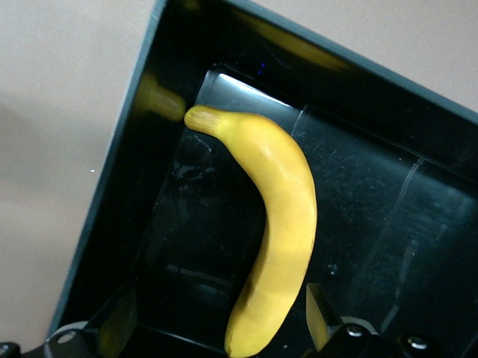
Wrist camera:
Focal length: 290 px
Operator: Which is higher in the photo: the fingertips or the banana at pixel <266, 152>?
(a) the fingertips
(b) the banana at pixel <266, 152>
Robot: b
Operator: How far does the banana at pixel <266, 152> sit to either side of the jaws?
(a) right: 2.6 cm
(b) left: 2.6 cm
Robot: a
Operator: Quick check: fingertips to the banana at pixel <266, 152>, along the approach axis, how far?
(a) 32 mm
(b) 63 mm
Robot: a
